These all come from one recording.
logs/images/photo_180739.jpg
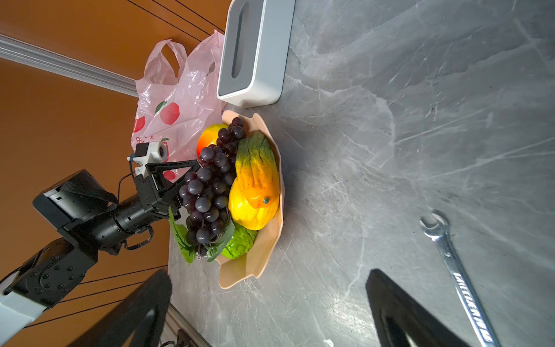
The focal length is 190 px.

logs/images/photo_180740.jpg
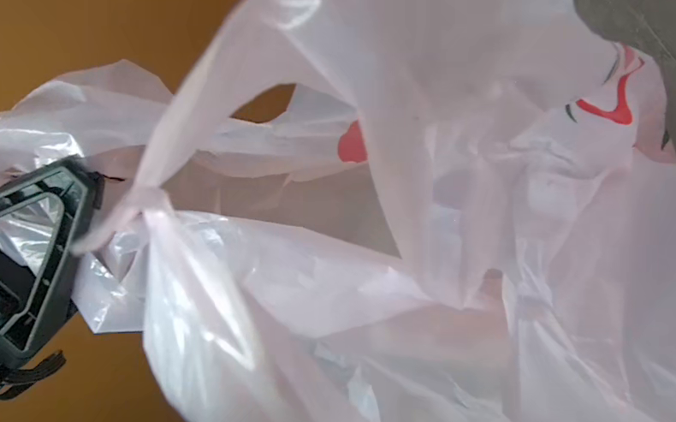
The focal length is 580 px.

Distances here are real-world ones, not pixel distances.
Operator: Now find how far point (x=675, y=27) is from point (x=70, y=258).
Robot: About 47.9cm.
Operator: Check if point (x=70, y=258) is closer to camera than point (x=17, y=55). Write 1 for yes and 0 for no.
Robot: 1
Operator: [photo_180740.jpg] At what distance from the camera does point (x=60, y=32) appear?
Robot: About 62.8cm.
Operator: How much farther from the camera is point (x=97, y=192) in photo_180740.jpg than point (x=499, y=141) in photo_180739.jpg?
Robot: 8.8cm.
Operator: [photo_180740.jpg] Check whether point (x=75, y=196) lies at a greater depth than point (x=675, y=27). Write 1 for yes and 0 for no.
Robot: 0
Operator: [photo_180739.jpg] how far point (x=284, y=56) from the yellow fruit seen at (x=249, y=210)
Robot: About 24.5cm.
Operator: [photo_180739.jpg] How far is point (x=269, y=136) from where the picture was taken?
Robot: About 25.1cm.
